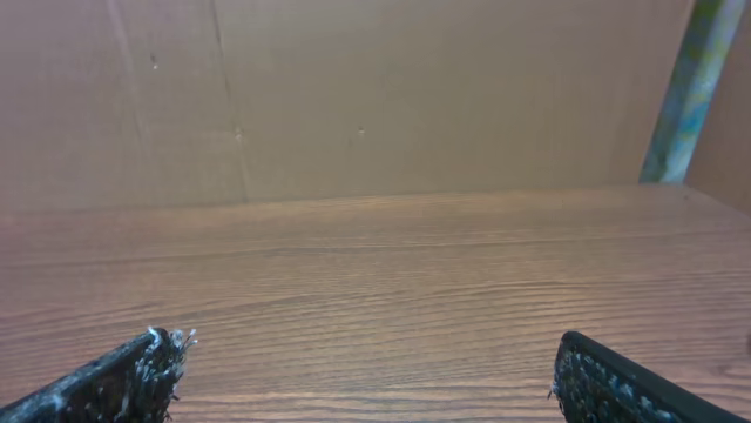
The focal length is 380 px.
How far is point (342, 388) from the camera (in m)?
0.300
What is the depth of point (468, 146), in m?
0.608
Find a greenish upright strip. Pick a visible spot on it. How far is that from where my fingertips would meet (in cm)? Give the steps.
Where the fingertips would meet: pixel (371, 349), depth ≈ 9.5 cm
Greenish upright strip: pixel (692, 81), depth ≈ 57.6 cm
Forward = object depth − fingertip depth = 57.6 − 9.5 = 48.1 cm
Right of the fingertips ≈ 49.1 cm
Down from the fingertips ≈ -23.1 cm
Distance = √(forward² + right² + down²) = √(48.1² + 49.1² + (-23.1)²) = 72.5 cm
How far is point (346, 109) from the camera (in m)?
0.580
